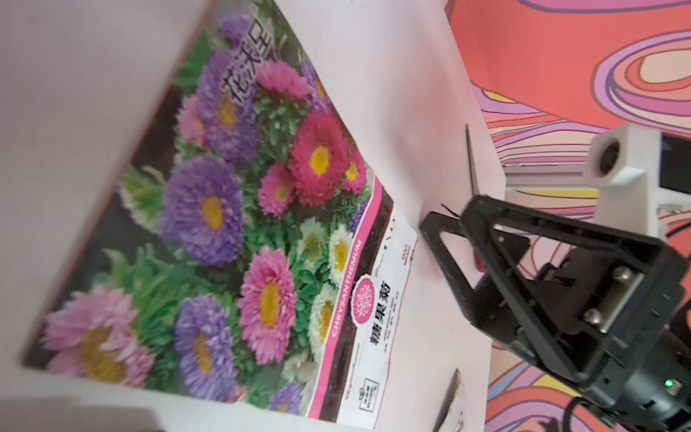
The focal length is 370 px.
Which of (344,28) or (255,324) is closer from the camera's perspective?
(255,324)

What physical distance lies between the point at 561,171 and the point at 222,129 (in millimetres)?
693

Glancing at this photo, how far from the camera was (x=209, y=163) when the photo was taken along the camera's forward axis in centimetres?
10.6

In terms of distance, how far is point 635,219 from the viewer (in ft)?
0.675

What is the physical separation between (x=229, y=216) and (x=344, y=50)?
0.093 metres

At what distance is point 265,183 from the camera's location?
127mm

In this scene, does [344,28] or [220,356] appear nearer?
[220,356]

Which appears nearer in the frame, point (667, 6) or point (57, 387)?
point (57, 387)

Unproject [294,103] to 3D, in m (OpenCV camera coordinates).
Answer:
(-0.018, -0.037, 0.135)

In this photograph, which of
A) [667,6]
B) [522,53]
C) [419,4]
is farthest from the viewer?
[522,53]

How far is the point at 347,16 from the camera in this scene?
168mm

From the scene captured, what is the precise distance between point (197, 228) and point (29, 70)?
0.046 metres

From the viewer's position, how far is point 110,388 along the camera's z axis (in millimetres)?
82

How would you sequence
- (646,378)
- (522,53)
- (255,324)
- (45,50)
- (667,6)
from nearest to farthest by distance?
(45,50) → (255,324) → (646,378) → (667,6) → (522,53)

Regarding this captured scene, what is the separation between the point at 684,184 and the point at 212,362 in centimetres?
25.4

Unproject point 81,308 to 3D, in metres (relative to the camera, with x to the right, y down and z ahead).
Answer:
(-0.057, 0.019, 0.078)

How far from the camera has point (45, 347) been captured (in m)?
0.072

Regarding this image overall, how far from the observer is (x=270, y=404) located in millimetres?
130

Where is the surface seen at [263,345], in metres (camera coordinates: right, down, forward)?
(-0.029, 0.042, 0.125)

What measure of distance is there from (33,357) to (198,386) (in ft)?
0.141

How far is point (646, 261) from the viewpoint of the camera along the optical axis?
16.6cm

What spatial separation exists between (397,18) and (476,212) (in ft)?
0.369

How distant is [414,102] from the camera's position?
0.243m
